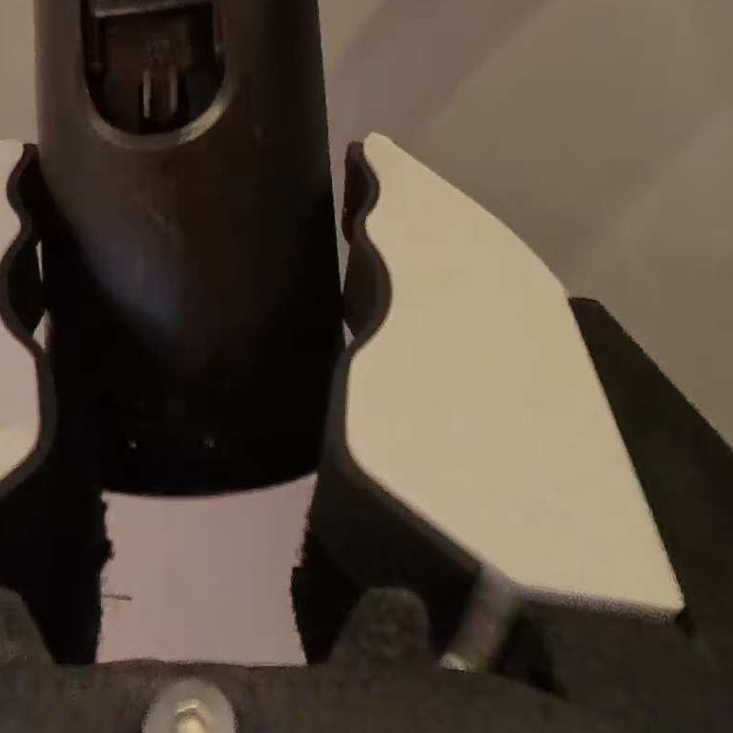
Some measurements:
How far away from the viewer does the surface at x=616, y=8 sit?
228 mm or so.

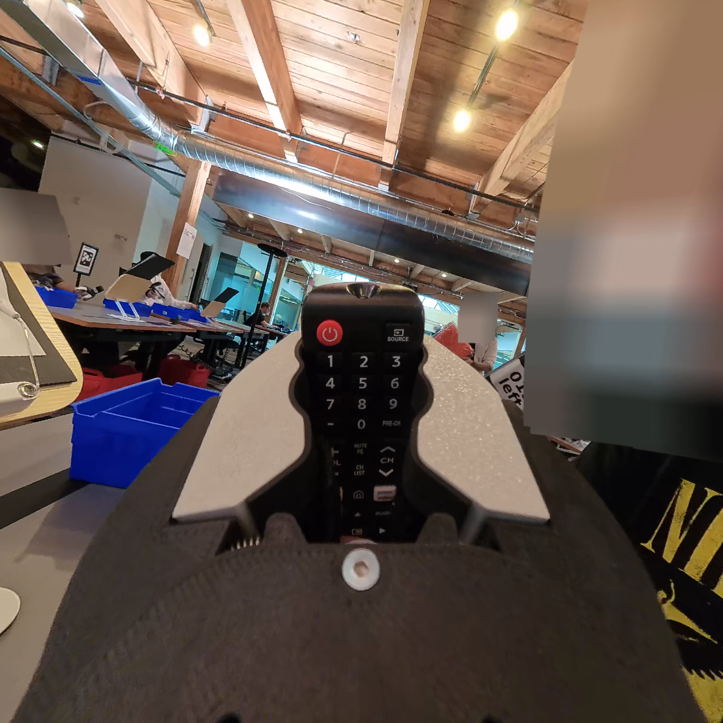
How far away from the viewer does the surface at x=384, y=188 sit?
3963 mm or so.

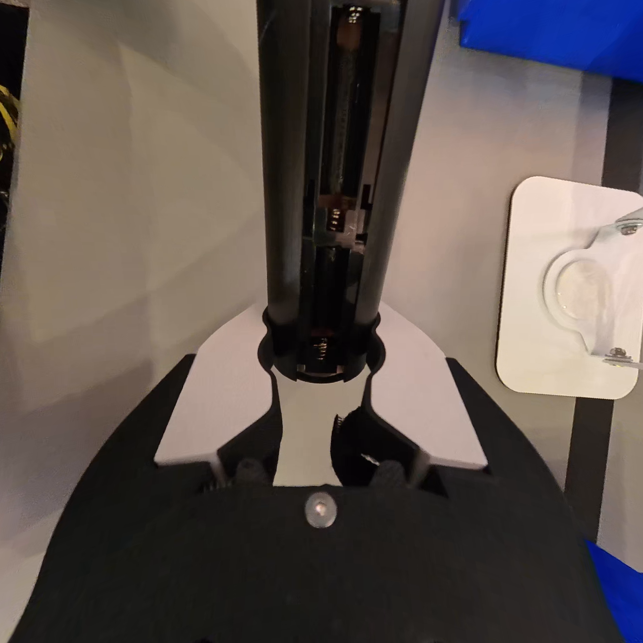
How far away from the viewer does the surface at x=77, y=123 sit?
241 mm or so.

